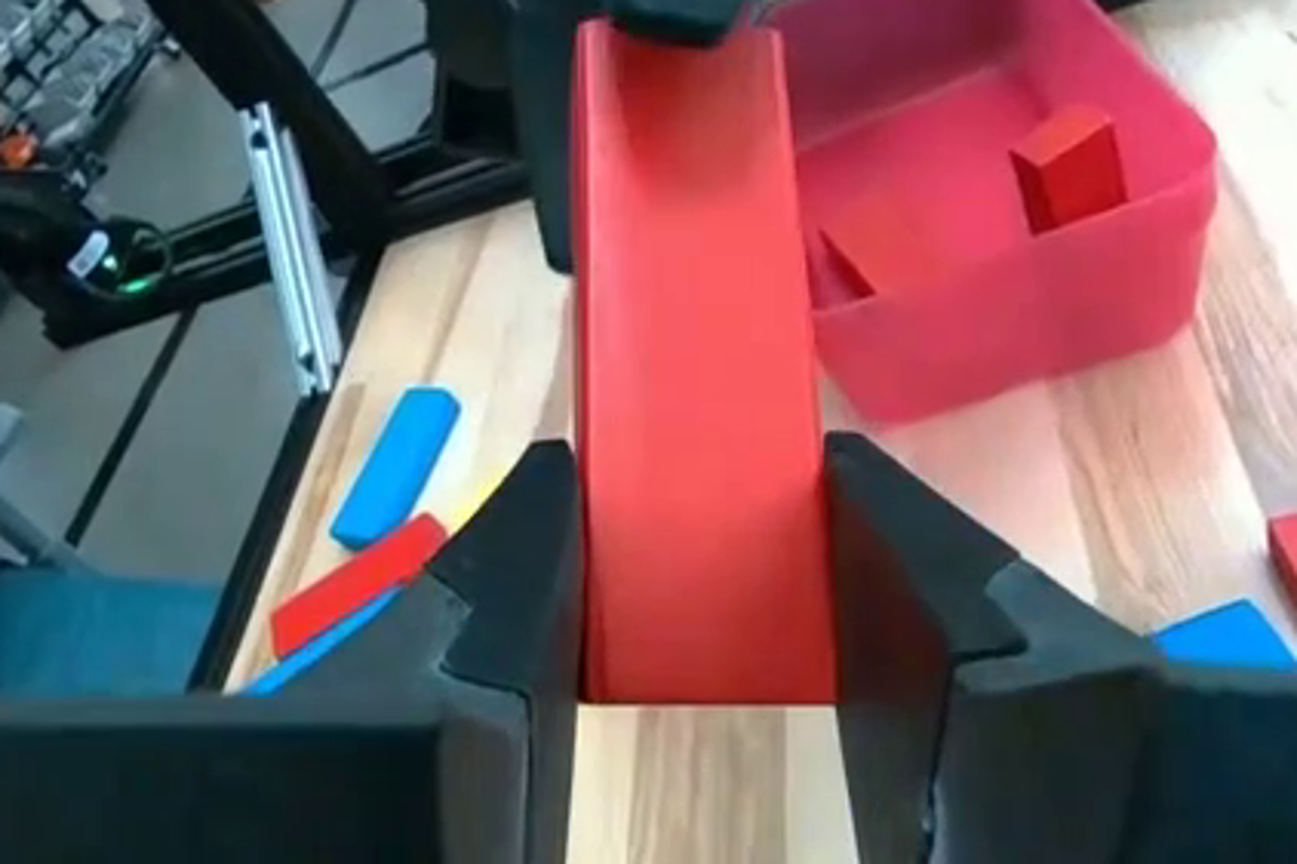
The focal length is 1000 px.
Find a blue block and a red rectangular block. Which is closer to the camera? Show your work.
Blue block: at (385, 490), depth ~ 40.8 cm
Red rectangular block: at (1068, 152), depth ~ 28.1 cm
Depths: 28.1 < 40.8
Answer: red rectangular block
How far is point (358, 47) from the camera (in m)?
3.335
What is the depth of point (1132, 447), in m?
0.289
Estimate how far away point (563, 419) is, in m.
0.409
